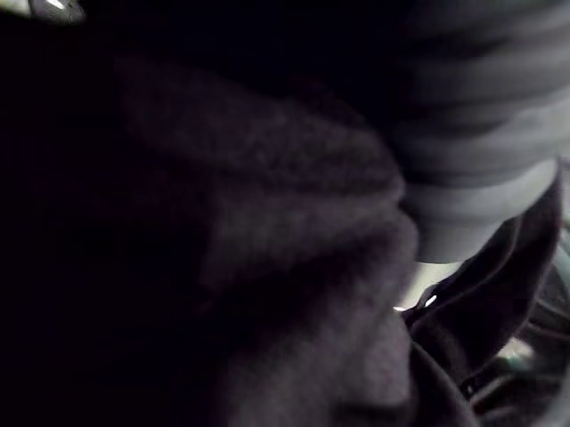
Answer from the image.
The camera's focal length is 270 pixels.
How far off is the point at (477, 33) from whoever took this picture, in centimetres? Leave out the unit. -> 6.7
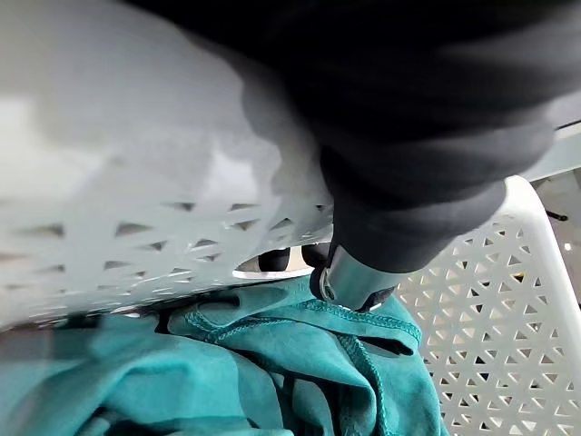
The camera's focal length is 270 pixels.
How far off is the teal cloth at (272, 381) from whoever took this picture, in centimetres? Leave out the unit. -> 12.6
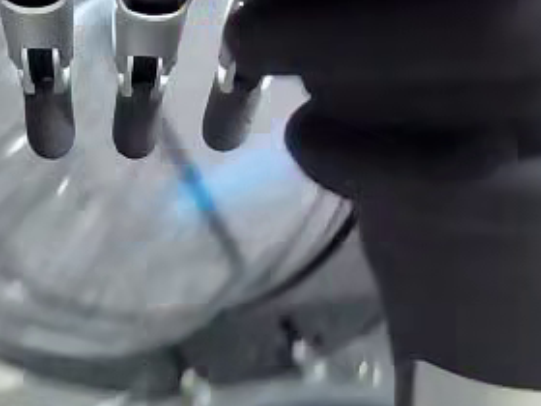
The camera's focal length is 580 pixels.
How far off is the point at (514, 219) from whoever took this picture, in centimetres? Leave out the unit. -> 7.3
